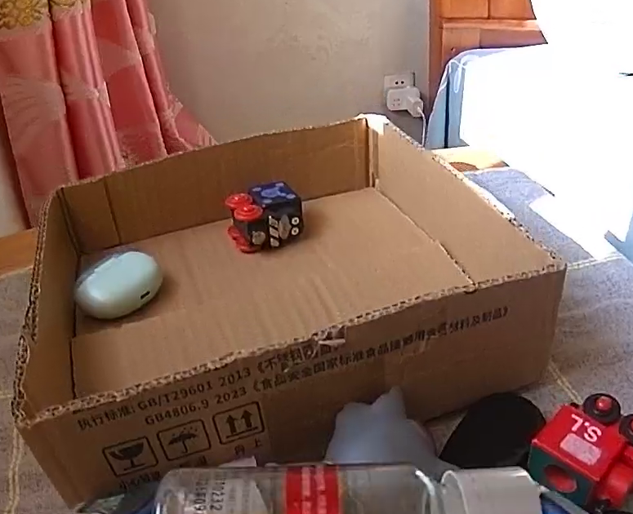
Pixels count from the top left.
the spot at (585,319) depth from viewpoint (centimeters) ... 36
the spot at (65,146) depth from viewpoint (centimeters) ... 89
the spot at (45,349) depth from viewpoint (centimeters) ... 28
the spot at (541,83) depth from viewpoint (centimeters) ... 114
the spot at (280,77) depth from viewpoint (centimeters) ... 151
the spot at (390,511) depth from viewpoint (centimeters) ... 13
